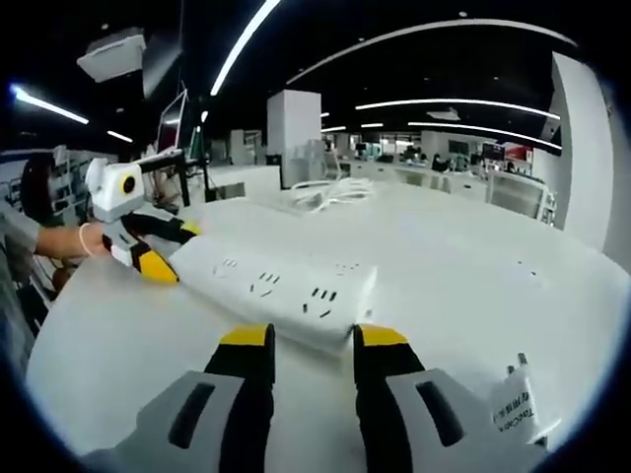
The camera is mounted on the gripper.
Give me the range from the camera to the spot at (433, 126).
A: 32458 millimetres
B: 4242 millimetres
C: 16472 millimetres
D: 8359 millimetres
B
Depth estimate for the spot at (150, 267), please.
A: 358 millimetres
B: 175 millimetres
B
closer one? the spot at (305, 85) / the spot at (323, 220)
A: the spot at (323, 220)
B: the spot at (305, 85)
A
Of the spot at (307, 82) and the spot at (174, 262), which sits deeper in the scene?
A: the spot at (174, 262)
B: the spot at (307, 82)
B
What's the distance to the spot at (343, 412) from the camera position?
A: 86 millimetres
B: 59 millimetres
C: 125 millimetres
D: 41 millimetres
A
